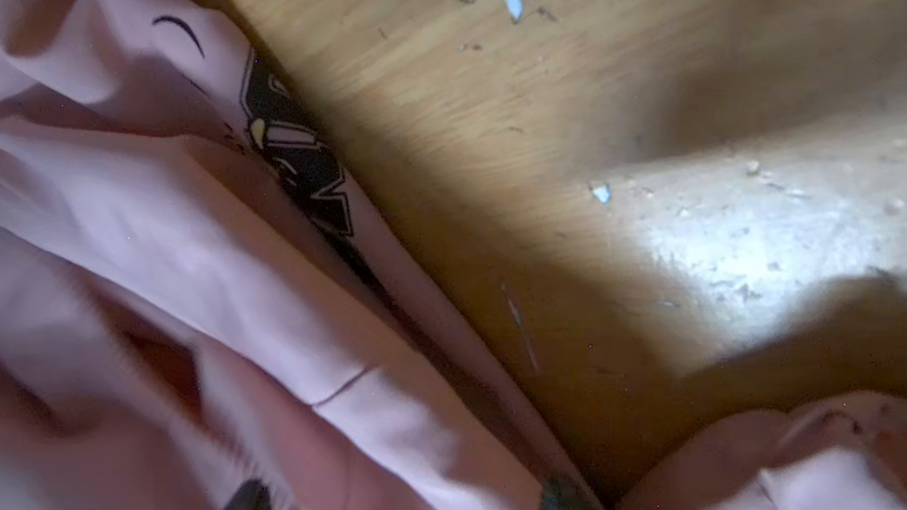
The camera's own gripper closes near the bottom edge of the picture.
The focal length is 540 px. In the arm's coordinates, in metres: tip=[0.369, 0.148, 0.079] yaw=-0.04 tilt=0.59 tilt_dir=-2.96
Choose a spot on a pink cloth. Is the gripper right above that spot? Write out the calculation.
Pink cloth: at (2, 71)
Where the gripper would land: (534, 273)
Error right in the image ~ -0.153 m
Error up in the image ~ 0.036 m
Image right, in the arm's axes = (cos(yaw), sin(yaw)) = (cos(-0.04), sin(-0.04)) = (0.999, -0.040)
Image up, in the arm's axes = (-sin(yaw), cos(yaw)) = (0.040, 0.999)
Move = error right * image right + error up * image up = -0.153 * (0.999, -0.040) + 0.036 * (0.040, 0.999) = (-0.151, 0.042) m
Target = tip + move = (0.369, 0.148) + (-0.151, 0.042) = (0.218, 0.190) m
Length of the move = sqrt((-0.151)**2 + 0.042**2) = 0.157 m
Lined up (within 0.02 m)? 0.157 >= 0.02, so no
